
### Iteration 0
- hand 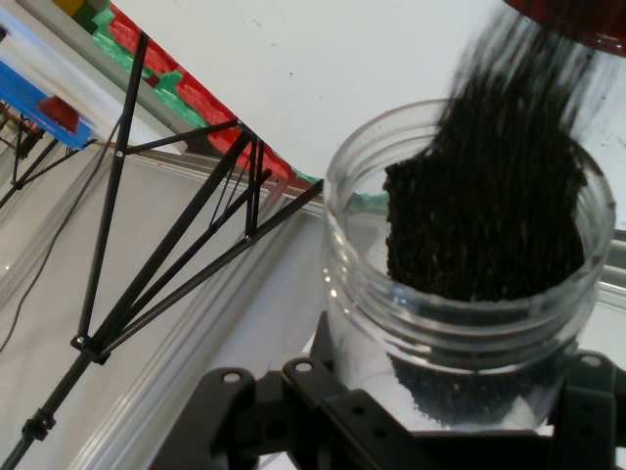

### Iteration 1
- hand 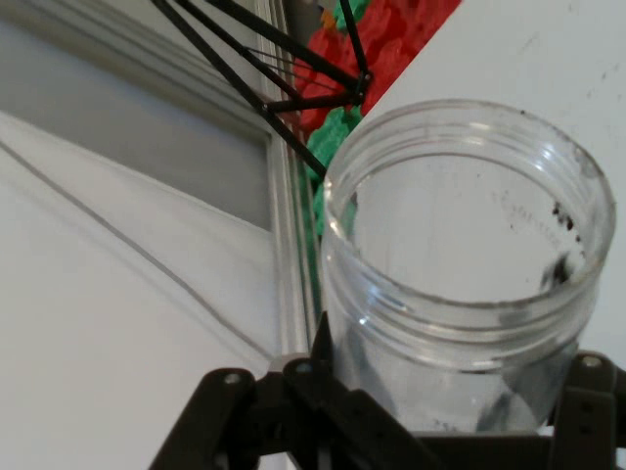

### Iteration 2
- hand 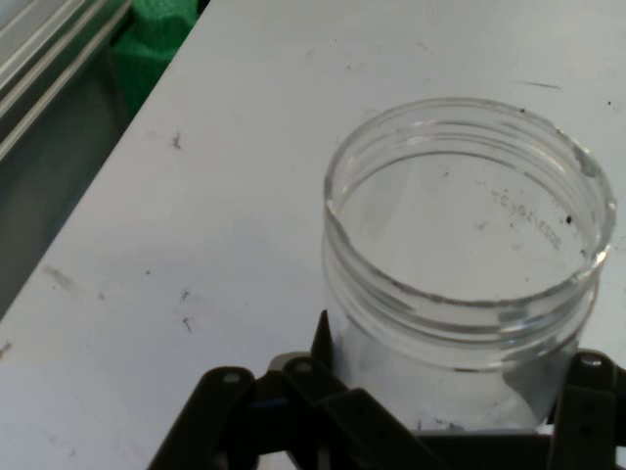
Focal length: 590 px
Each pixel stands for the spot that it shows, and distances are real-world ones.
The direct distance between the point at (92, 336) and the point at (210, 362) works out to 6.7cm.
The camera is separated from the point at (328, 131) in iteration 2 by 43.6cm.
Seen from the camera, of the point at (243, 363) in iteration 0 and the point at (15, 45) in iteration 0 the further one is the point at (15, 45) in iteration 0.
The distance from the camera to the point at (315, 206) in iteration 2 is 38.8cm.
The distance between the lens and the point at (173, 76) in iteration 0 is 110.4cm.
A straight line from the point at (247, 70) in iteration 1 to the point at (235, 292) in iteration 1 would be 60.0cm long.
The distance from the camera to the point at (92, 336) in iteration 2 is 32.0cm.
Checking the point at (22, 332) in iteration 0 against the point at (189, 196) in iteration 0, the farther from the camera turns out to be the point at (22, 332) in iteration 0.
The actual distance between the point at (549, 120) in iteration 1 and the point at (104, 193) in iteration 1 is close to 58.0cm.
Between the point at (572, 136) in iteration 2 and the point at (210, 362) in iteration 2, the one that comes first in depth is the point at (210, 362) in iteration 2.
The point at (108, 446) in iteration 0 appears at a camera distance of 108.9cm.
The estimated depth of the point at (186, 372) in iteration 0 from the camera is 113.1cm.
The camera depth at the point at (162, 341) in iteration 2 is 32.0cm.
